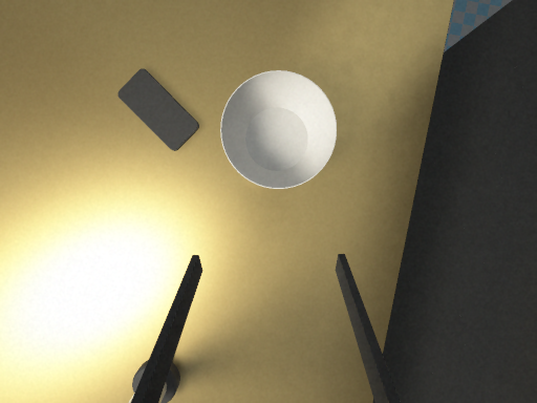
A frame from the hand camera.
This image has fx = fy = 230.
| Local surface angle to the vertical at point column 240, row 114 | 33 degrees |
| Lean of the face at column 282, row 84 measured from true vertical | 23 degrees |
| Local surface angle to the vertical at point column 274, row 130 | 90 degrees |
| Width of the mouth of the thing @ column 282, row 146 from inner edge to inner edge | 188mm |
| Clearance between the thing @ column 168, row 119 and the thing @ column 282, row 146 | 75mm |
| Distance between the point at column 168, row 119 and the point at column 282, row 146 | 225mm |
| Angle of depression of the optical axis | 86 degrees |
